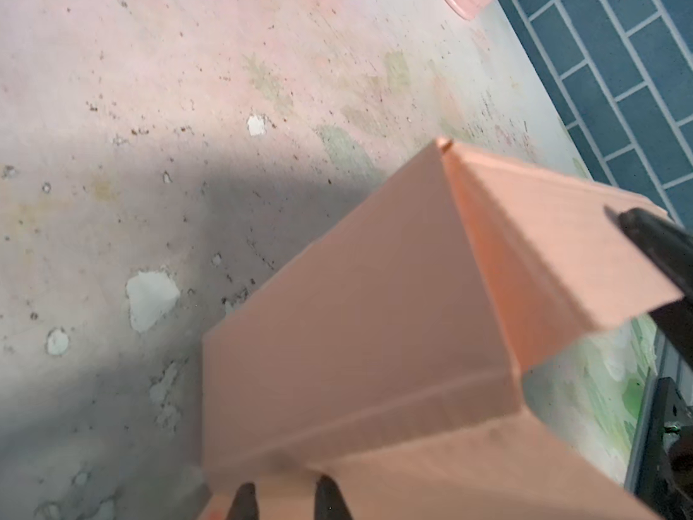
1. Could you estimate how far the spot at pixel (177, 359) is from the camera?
141 mm
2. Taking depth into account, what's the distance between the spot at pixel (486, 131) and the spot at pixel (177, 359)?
361 mm
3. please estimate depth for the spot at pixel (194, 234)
161 mm
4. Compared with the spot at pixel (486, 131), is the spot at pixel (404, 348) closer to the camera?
yep
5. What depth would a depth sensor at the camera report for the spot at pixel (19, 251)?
116 mm
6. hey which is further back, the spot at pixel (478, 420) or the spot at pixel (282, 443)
the spot at pixel (282, 443)
